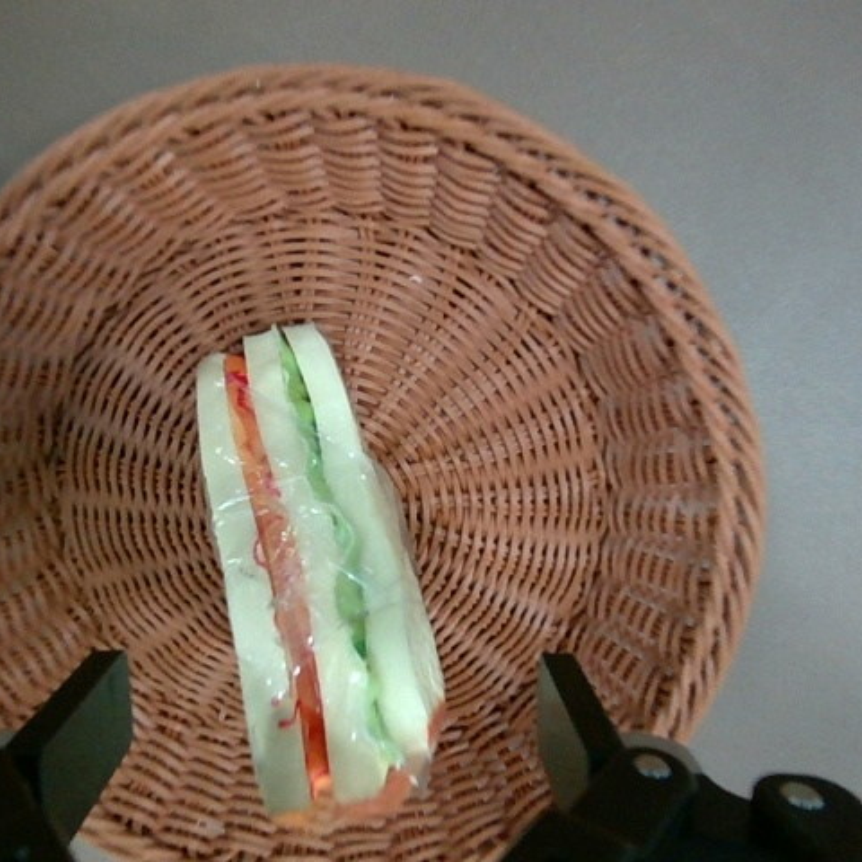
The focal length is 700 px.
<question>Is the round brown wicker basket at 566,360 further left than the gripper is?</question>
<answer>Nope.</answer>
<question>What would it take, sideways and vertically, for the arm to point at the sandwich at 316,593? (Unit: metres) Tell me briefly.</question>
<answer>The move is 0.008 m left and 0.006 m up.</answer>
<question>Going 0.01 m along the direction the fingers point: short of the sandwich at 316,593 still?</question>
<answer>Yep.</answer>
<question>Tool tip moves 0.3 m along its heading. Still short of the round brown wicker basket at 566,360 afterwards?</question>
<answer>Nope.</answer>
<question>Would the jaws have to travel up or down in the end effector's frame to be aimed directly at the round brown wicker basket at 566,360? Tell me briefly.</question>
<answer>Move the gripper up.</answer>
